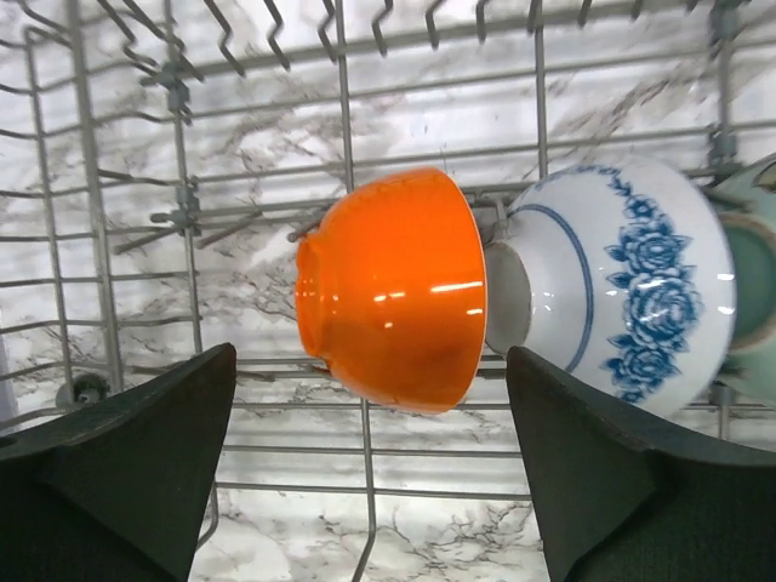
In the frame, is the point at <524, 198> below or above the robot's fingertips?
The point at <524, 198> appears above the robot's fingertips in the frame.
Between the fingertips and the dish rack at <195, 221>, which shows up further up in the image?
The dish rack at <195, 221> is further up in the image.
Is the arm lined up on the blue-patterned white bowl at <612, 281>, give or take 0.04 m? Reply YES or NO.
NO
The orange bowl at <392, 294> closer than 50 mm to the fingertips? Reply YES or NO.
YES
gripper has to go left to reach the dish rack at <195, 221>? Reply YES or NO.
YES
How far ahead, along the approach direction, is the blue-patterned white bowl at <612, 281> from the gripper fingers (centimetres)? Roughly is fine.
3 cm more.
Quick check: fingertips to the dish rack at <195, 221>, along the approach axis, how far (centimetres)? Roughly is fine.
The dish rack at <195, 221> is 15 cm ahead.
